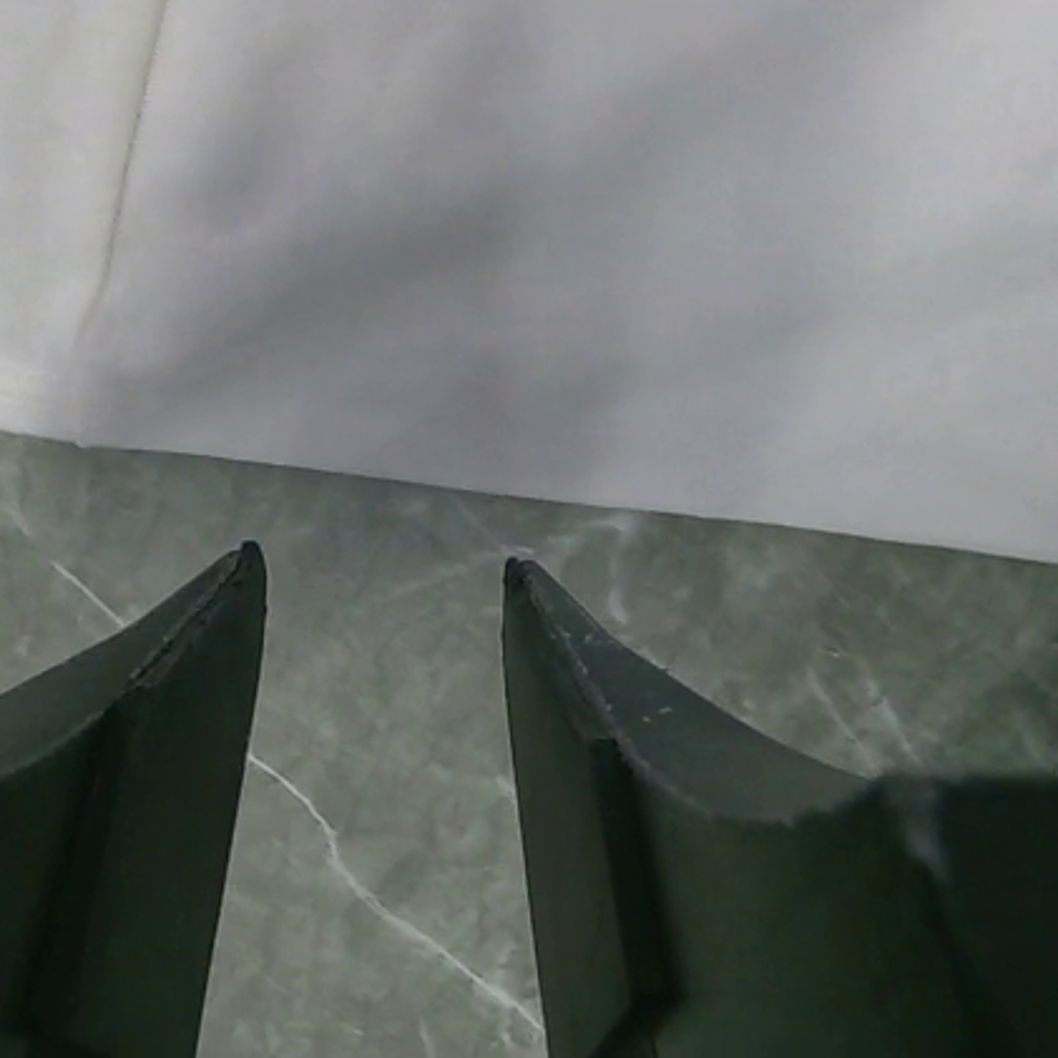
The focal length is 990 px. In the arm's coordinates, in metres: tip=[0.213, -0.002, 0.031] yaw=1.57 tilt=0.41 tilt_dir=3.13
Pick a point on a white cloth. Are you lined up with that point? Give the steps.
White cloth: at (717, 184)
Spot straight below the gripper: (388, 492)
Gap right in the picture ≈ 0.051 m
Gap up in the picture ≈ 0.054 m
Picture right, in the arm's axes = (cos(yaw), sin(yaw)) = (cos(1.57), sin(1.57)) = (0.001, 1.000)
Picture up, in the arm's axes = (-sin(yaw), cos(yaw)) = (-1.000, 0.001)
Move = gap right × picture right + gap up × picture up = 0.051 × (0.001, 1.000) + 0.054 × (-1.000, 0.001) = (-0.054, 0.051) m
New position = tip + move = (0.213, -0.002) + (-0.054, 0.051) = (0.159, 0.049) m
Length of the move = √((-0.054)² + 0.051²) = 0.074 m
Lined up (within 0.02 m)? 0.074 ≥ 0.02, so no
